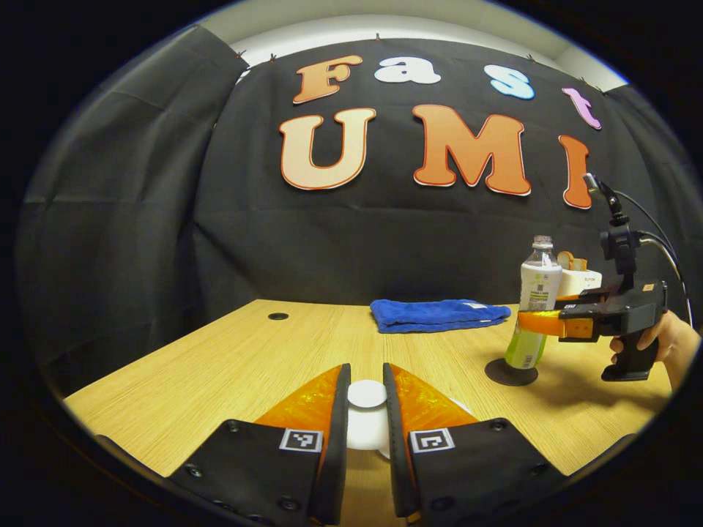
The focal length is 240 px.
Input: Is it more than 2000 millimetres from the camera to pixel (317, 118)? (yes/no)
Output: no
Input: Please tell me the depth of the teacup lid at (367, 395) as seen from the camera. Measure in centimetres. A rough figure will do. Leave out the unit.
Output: 10
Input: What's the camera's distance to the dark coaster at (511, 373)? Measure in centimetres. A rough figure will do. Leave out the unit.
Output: 29
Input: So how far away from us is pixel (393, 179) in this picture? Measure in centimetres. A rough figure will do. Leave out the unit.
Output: 63
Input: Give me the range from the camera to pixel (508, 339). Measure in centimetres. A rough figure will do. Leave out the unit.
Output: 42
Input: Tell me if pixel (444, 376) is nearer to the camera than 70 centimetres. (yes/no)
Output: yes
